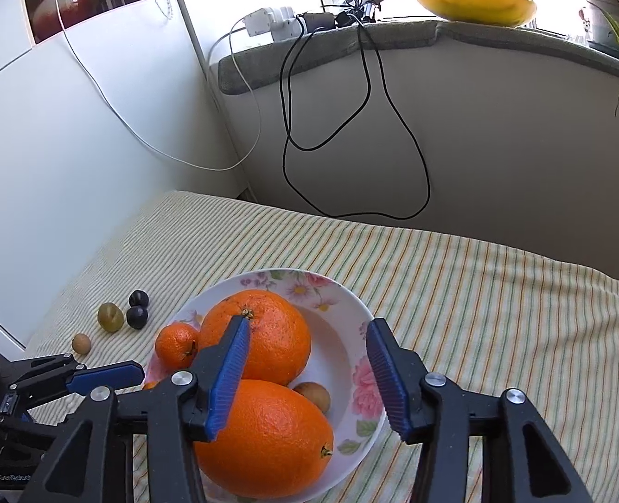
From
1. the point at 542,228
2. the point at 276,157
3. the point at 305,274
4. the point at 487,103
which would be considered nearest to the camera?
the point at 305,274

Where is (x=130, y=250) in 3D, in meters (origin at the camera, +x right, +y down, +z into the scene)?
(-0.269, -0.001, 0.372)

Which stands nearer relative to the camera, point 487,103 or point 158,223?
point 487,103

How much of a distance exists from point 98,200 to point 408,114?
1.680 ft

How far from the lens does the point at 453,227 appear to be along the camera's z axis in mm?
442

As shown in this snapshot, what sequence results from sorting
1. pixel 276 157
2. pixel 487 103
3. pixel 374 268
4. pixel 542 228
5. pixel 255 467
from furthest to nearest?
pixel 276 157
pixel 542 228
pixel 487 103
pixel 374 268
pixel 255 467

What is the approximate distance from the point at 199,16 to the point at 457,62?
0.504 metres

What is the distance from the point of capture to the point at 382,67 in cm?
31.7

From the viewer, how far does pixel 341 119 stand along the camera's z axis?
1.352 ft

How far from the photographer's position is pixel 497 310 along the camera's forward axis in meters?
0.180

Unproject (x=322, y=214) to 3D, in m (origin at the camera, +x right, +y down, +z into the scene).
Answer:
(0.026, -0.076, 0.588)

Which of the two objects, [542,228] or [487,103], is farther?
[542,228]

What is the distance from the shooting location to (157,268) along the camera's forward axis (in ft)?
1.063

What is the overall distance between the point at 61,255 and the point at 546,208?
768mm

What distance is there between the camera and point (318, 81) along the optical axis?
0.380 metres

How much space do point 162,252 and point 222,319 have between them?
0.238 meters

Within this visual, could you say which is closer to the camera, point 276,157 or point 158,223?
point 158,223

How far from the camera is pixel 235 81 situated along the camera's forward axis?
0.455 m

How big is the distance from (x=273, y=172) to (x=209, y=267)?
34.1 centimetres

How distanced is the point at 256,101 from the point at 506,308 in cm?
49.9

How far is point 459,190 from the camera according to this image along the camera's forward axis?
39.3cm

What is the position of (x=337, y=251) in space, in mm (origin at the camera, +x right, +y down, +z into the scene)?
(27, 0, 270)

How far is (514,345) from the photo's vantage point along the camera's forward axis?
157mm
